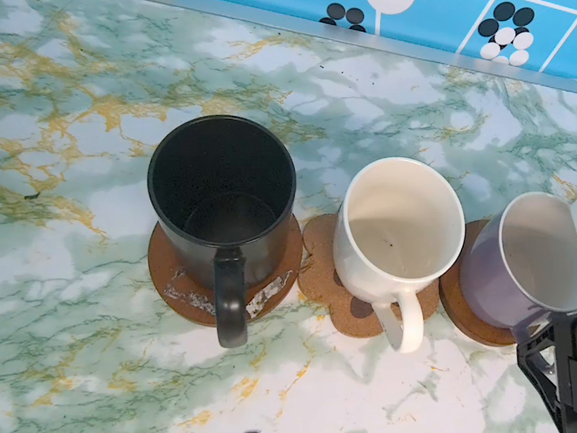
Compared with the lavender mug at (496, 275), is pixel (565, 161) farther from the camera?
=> yes
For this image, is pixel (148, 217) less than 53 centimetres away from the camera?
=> yes
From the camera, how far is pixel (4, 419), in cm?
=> 32.2 centimetres
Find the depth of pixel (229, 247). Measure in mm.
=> 256 millimetres
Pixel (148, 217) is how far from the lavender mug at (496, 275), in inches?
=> 10.6 inches
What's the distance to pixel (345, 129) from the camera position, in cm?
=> 42.3 centimetres
